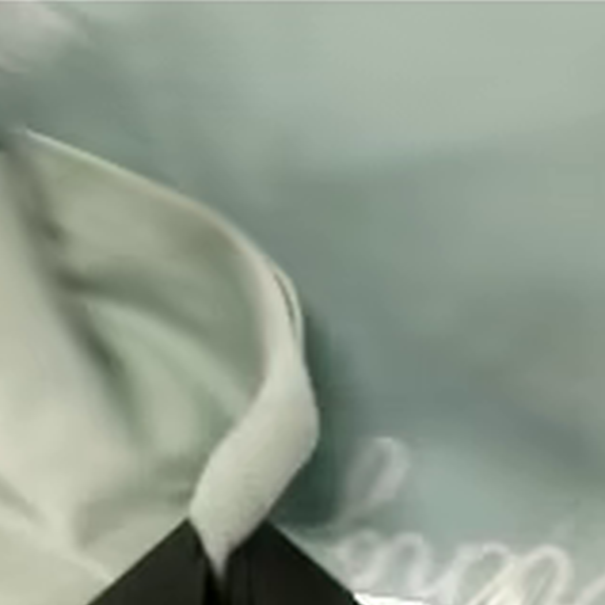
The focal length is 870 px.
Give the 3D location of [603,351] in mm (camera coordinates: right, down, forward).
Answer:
(48, 8, 147)

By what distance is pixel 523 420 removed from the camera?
16.1 centimetres

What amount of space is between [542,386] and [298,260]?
0.052 metres

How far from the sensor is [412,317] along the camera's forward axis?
0.166 m

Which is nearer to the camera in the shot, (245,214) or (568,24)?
(568,24)

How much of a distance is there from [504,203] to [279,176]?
0.148 ft

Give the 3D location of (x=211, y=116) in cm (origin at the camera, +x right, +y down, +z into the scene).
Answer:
(-1.8, -3.7, 17.5)

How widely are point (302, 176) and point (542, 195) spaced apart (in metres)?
0.046

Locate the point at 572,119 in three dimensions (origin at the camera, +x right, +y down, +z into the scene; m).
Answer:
(0.039, -0.026, 0.134)

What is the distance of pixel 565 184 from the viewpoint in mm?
139

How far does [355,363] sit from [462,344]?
25 millimetres

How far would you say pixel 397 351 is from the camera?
17.2 centimetres

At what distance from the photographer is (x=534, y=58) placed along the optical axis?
13.3 cm

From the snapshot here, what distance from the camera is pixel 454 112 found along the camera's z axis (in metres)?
0.144

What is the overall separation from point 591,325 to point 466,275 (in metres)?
0.022

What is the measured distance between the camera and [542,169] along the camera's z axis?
140 mm

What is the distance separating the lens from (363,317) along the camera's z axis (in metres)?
0.173

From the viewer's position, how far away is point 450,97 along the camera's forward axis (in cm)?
14.3

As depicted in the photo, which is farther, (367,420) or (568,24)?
(367,420)
